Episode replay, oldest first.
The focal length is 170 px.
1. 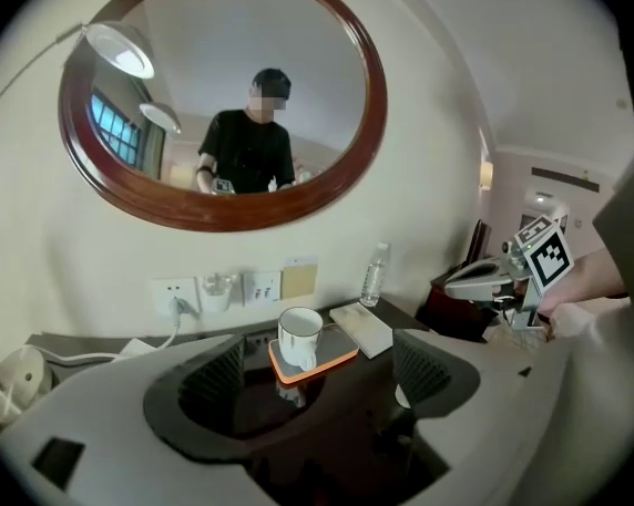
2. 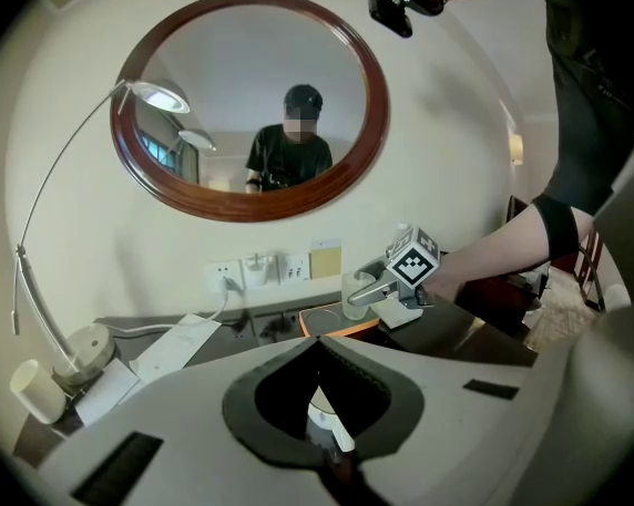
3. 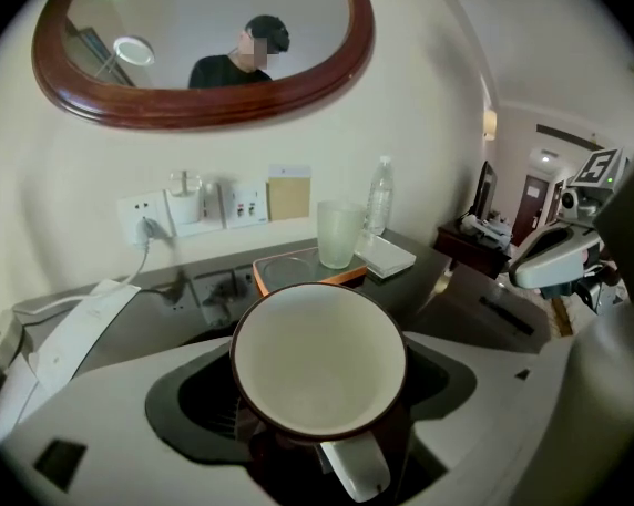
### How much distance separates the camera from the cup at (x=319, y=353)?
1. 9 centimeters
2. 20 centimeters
1

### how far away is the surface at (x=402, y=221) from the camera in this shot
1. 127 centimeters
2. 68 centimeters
2

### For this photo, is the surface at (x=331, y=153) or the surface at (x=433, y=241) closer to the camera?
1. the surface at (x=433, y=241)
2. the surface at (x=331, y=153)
2

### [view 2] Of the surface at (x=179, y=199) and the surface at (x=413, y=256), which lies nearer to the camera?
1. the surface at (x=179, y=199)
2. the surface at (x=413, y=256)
2

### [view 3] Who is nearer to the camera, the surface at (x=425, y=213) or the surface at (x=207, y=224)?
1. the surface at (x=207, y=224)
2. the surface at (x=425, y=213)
1

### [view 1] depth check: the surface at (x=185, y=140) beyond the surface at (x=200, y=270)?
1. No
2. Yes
1

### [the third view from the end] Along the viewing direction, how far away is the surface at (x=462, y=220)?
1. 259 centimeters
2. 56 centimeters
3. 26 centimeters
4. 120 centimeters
4

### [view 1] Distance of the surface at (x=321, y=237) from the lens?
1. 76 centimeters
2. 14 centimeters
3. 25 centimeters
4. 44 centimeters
4

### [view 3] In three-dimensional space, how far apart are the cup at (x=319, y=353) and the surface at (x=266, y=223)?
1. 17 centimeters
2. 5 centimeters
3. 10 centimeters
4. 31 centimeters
4

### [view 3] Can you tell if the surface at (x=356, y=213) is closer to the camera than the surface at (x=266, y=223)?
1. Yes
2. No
1

